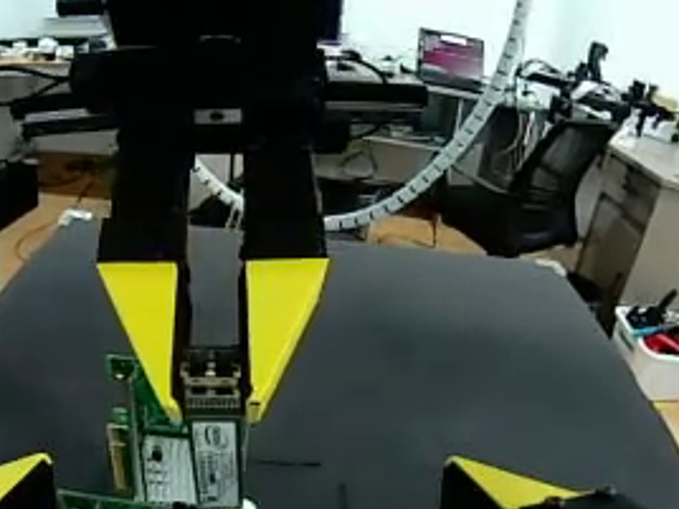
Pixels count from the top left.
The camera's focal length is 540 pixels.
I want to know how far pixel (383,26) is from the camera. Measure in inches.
111.8 inches
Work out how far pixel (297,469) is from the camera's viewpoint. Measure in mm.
357 millimeters
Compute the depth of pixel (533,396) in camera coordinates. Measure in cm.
46.9 centimeters
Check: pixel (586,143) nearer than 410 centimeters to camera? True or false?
true
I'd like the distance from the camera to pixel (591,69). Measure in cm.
204.7 centimeters
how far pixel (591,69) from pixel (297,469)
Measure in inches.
88.7 inches
